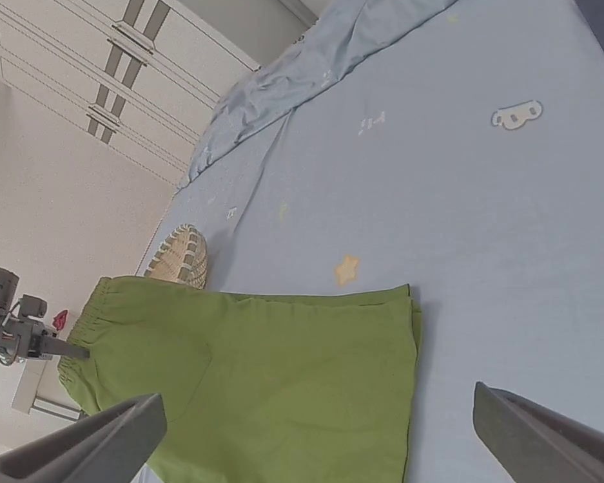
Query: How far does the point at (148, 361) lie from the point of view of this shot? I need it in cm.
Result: ~41.5 centimeters
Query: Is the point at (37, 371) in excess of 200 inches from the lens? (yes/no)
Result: No
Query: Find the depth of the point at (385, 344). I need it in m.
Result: ~0.269 meters
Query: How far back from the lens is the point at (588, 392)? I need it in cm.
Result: ~14.6 centimeters
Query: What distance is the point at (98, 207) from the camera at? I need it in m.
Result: ~2.879 meters
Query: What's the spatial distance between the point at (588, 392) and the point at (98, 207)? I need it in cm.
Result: ~346.6 centimeters
